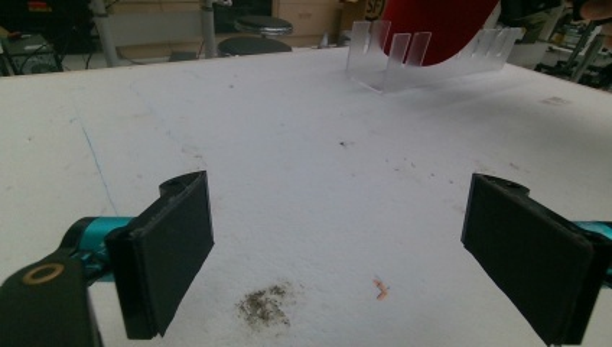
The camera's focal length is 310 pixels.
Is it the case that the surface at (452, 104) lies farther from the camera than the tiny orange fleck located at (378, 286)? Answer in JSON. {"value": true}
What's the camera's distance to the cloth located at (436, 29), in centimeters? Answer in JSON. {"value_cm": 36.6}
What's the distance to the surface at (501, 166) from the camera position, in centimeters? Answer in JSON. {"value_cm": 26.2}
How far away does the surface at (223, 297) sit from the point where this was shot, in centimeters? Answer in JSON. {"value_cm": 14.1}
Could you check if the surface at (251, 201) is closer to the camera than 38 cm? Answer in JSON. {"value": true}
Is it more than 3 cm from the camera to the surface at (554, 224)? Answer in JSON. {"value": true}
